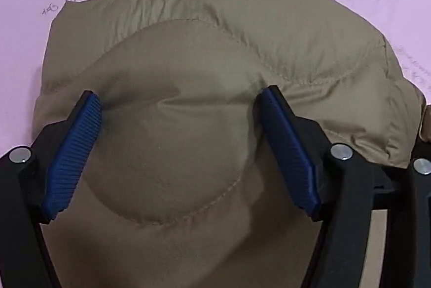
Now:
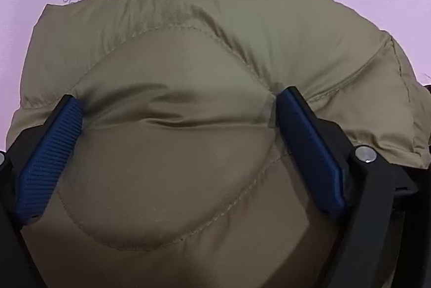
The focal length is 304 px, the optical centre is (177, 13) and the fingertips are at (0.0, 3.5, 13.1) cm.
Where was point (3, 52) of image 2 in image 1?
[5, 47]
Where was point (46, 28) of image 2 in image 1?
[64, 21]
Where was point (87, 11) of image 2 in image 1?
[102, 6]
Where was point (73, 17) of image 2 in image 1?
[89, 11]
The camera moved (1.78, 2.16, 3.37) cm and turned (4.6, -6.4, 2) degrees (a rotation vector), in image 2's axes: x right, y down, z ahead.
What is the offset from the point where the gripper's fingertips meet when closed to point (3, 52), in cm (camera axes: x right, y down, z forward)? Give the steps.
Match in image 1: (5, 47)
Lens distortion: noticeable, but triangulation still works here
Without the rotation = (5, 47) rotated by (-4.6, 6.4, -2) degrees = (47, 75)
Disparity in x = 47 − 3 = 44 px
Pixels from centre = 47 − 177 = -130 px
Depth = (focal length × move right − pixels from centre × move ahead) ÷ disparity = (304 × 1.78 − (-130) × 3.37) ÷ 44 = (541.12 − (-438.1)) ÷ 44 = 979.22 ÷ 44 = 22.3 cm
Right of the camera ≈ -14.7 cm
Down from the camera ≈ 3.2 cm
Offset = (right, down, depth) − fingertips = (-14.7, 3.2, 22.3) − (0.0, 3.5, 13.1) = (-14.7, -0.3, 9.2) cm
Would the fingertips close on that exact spot? no
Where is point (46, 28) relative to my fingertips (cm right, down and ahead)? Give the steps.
Match in image 1: (64, 21)
Lens distortion: noticeable, but triangulation still works here
Without the rotation = (64, 21) rotated by (-4.6, 6.4, -2) degrees = (101, 48)
Disparity in x = 101 − 46 = 55 px
Pixels from centre = 101 − 177 = -76 px
Depth = (focal length × move right − pixels from centre × move ahead) ÷ disparity = (304 × 1.78 − (-76) × 3.37) ÷ 55 = (541.12 − (-256.12)) ÷ 55 = 797.24 ÷ 55 = 14.5 cm
Right of the camera ≈ -6.7 cm
Down from the camera ≈ 0.7 cm
Offset = (right, down, depth) − fingertips = (-6.7, 0.7, 14.5) − (0.0, 3.5, 13.1) = (-6.7, -2.8, 1.4) cm
Would the fingertips close on that exact spot? no
